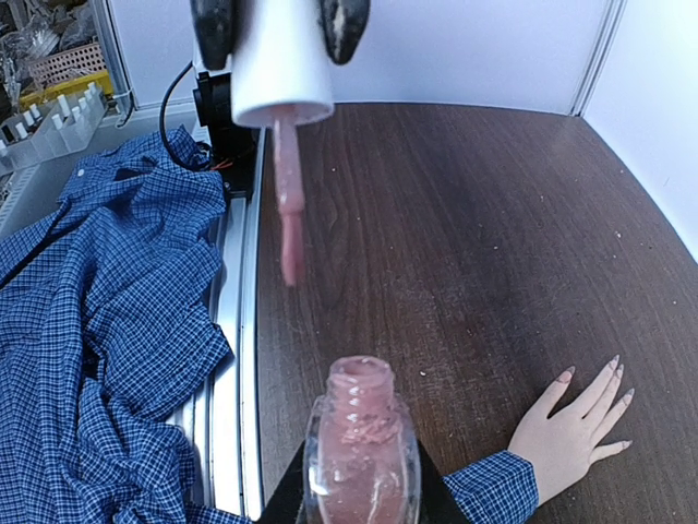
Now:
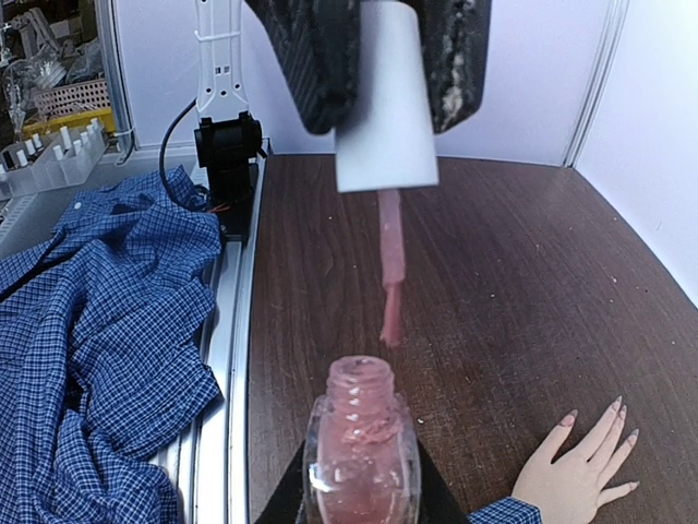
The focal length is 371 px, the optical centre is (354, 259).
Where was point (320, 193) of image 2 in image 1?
[323, 144]
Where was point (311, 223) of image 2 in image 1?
[314, 175]
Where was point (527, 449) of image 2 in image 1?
[525, 402]
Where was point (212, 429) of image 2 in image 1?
[224, 386]
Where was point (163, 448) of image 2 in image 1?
[178, 407]
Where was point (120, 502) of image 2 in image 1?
[141, 464]
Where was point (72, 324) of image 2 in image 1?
[84, 294]
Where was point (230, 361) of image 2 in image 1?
[239, 318]
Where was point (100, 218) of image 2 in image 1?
[104, 185]
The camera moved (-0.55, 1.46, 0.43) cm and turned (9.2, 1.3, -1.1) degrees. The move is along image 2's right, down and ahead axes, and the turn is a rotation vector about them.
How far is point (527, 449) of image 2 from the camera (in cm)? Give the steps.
In image 1: (525, 402)
Lens distortion: too large to triangulate
Estimated depth ≈ 29.2 cm
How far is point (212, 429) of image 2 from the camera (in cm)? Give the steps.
In image 1: (224, 386)
Lens distortion: too large to triangulate
Estimated depth ≈ 28.7 cm
